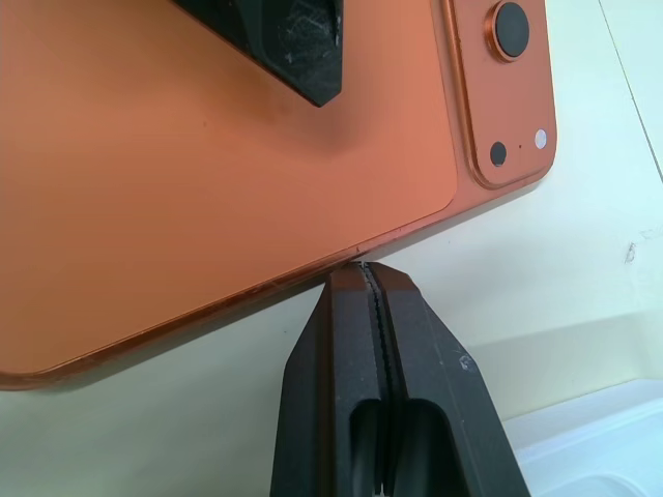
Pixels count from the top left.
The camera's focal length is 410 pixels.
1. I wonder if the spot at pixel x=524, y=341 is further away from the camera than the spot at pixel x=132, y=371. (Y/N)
Y
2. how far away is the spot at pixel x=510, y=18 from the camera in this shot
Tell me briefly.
The spot at pixel x=510, y=18 sits about 0.111 m away.
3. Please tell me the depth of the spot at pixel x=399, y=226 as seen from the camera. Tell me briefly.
0.102 m or so.
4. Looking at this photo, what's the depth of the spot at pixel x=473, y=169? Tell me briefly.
Approximately 0.114 m.
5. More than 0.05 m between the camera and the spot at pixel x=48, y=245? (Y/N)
Y
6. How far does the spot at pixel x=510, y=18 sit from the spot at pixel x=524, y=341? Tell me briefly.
It comes to 0.093 m.
